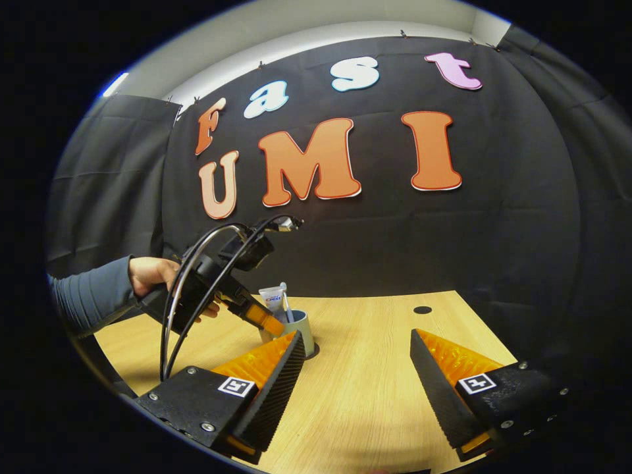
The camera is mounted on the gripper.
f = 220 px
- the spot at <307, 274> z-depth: 29.8 inches
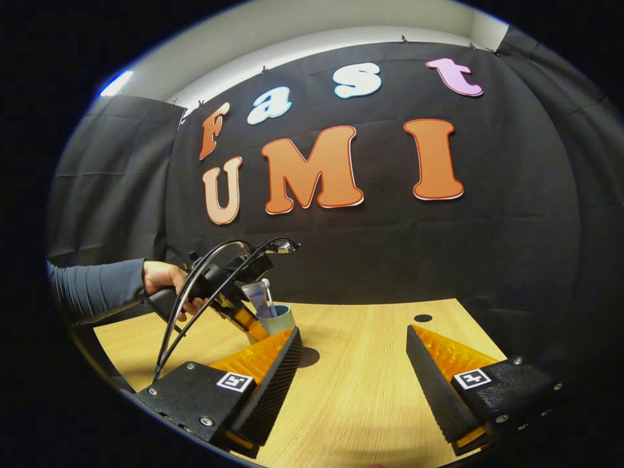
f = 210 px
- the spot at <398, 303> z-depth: 24.5 inches
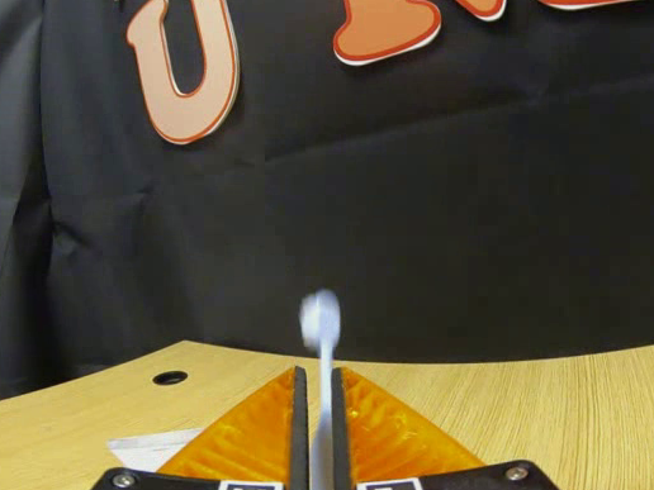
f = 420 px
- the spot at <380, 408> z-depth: 4.6 inches
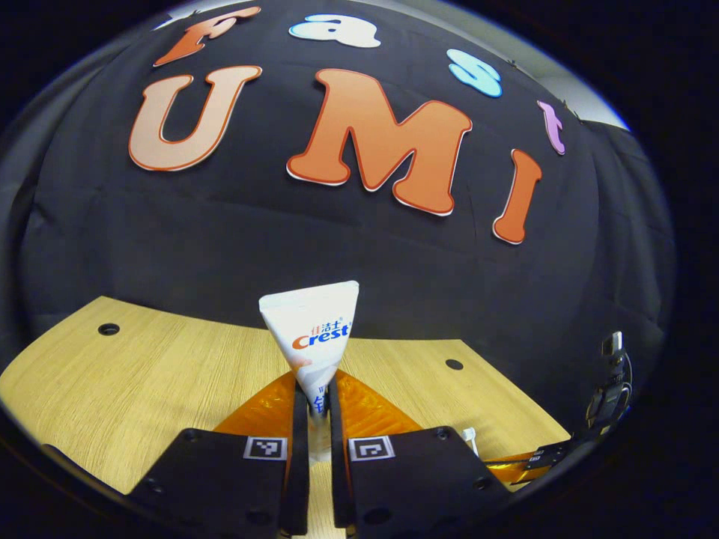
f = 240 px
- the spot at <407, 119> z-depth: 16.9 inches
